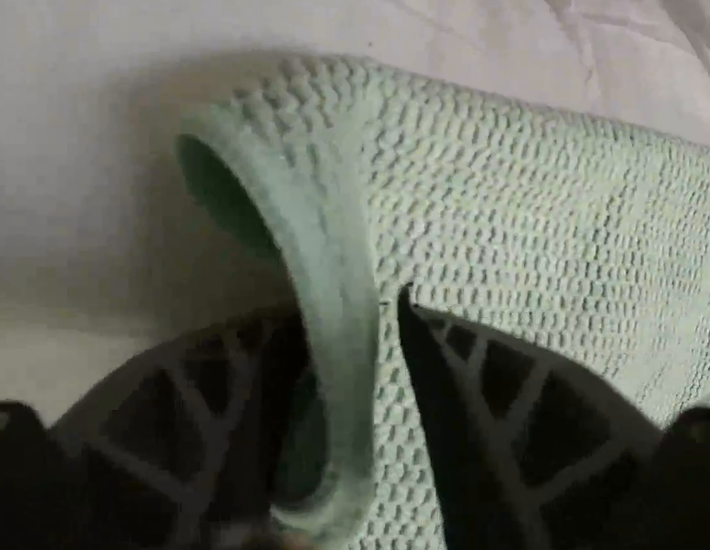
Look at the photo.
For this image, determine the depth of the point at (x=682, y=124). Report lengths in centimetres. approximately 20.3 cm
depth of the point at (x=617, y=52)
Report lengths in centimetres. approximately 19.6 cm
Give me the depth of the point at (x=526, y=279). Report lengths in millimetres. approximately 150 mm
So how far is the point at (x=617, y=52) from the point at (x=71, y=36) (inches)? approximately 6.8 in
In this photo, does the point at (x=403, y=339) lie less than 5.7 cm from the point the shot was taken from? nope
